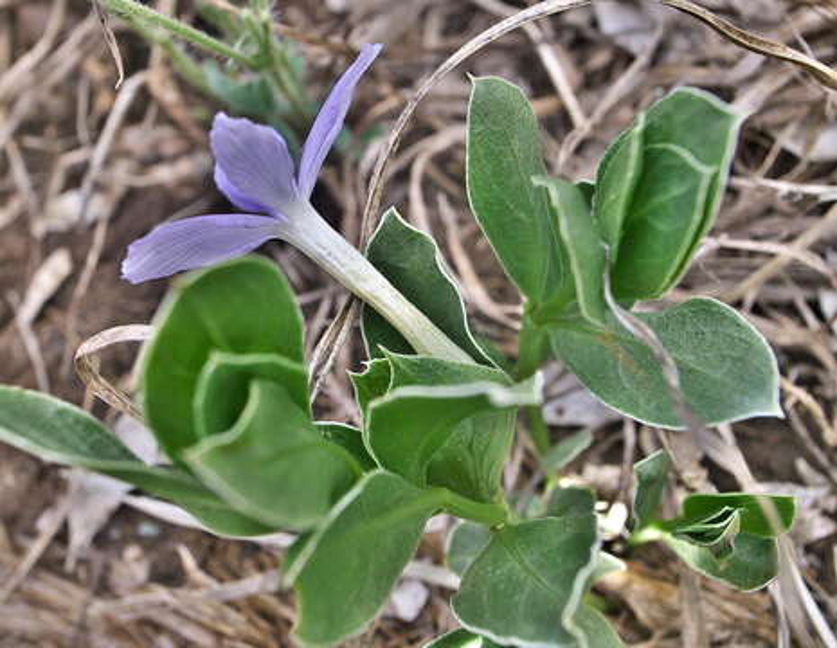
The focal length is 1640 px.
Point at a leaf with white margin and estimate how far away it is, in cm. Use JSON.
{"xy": [436, 423], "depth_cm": 16.6}
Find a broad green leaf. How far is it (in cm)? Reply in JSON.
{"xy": [697, 355], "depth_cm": 17.9}
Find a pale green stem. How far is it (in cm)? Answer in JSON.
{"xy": [366, 281], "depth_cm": 18.7}
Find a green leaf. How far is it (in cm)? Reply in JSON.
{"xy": [513, 189], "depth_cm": 18.6}
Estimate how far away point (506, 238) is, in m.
0.188
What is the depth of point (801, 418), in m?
0.233
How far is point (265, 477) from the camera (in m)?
0.148
